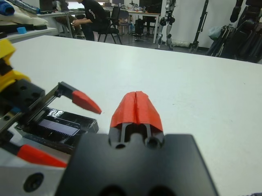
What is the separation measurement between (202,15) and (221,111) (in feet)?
9.768

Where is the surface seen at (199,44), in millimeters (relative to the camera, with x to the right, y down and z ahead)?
(1632, -1552, 3069)

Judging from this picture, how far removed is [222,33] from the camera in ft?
7.713

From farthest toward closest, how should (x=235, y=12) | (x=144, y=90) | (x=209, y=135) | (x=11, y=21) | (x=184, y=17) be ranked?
1. (x=184, y=17)
2. (x=235, y=12)
3. (x=11, y=21)
4. (x=144, y=90)
5. (x=209, y=135)

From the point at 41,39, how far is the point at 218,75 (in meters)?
0.918

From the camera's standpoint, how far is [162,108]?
10.38 inches

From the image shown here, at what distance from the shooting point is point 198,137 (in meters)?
0.210

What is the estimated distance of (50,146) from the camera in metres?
0.183

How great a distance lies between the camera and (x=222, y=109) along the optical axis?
267 millimetres

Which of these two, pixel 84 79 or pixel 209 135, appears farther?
pixel 84 79

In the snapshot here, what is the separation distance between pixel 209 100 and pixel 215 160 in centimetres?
15.9

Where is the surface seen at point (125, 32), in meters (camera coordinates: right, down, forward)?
(-0.274, -2.254, 3.725)

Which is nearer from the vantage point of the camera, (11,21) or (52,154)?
(52,154)

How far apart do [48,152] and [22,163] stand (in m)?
0.033

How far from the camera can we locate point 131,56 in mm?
511

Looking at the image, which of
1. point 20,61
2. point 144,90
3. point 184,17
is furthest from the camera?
point 184,17

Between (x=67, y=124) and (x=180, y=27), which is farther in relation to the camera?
(x=180, y=27)

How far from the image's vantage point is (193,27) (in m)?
2.933

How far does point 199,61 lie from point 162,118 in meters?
0.387

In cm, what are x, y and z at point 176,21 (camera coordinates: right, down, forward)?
(103.8, -210.8, 301.7)

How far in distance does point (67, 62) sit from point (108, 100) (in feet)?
0.951

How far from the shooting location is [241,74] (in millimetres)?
415

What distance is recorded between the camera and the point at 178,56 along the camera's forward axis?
529 millimetres
